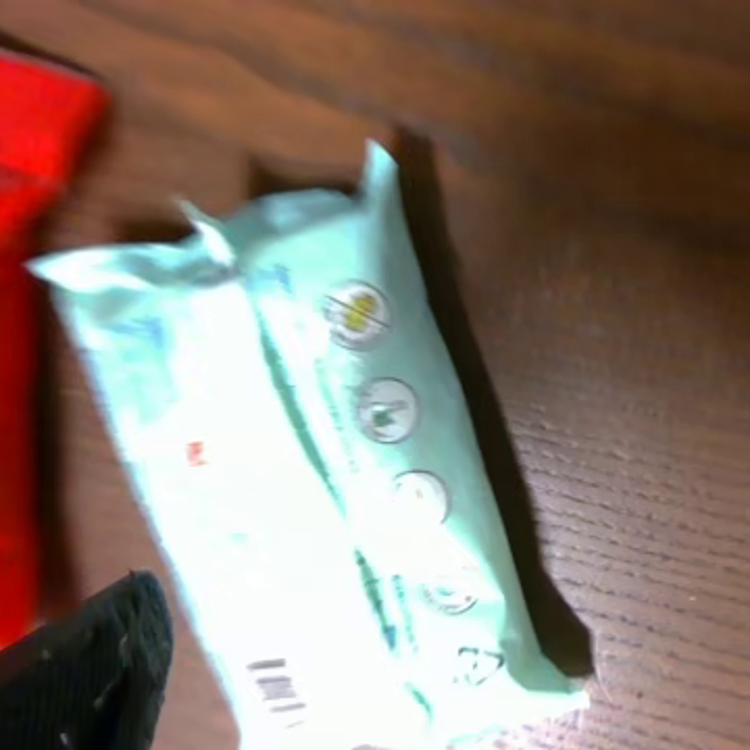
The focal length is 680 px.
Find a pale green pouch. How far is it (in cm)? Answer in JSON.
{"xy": [255, 330], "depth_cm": 12.9}
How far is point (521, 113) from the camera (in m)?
0.138
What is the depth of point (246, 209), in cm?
14.1
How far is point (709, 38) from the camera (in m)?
0.129
